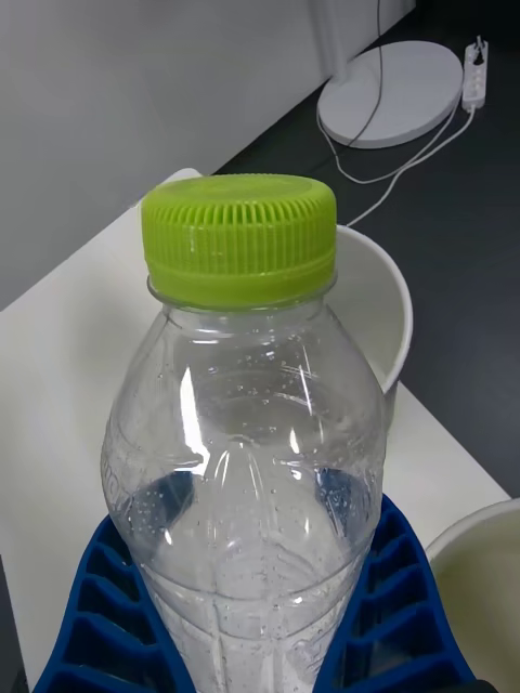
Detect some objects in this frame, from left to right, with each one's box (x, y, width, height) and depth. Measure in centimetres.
- white round lamp base: [318, 41, 145, 107]; 164.0 cm
- white bucket: [329, 226, 84, 196]; 39.7 cm
- white power strip: [461, 37, 28, 76]; 160.9 cm

